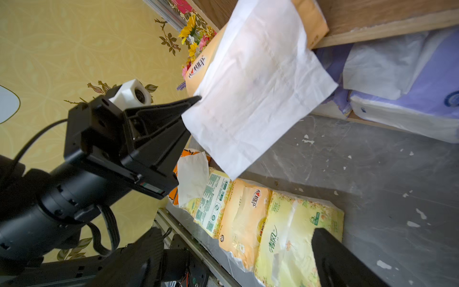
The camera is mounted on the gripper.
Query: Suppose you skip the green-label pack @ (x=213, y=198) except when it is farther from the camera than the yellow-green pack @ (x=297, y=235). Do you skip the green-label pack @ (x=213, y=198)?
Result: no
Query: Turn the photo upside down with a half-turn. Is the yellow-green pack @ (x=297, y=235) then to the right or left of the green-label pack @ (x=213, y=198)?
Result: left
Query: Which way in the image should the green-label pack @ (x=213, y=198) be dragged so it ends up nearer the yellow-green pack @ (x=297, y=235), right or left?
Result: right
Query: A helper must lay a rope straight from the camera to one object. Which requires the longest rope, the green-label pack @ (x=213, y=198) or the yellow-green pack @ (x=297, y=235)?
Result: the green-label pack
